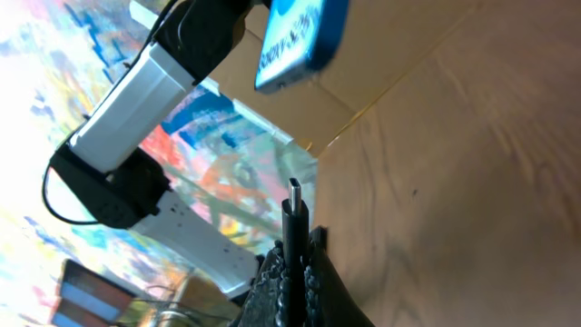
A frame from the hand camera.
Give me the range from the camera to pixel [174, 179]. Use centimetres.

122.2 cm

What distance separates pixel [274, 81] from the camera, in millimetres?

110 mm

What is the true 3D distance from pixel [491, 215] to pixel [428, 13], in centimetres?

55.2 cm

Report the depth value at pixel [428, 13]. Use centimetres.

70.8 cm

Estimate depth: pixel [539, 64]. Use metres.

0.440 m

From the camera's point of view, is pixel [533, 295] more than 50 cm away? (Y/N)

N

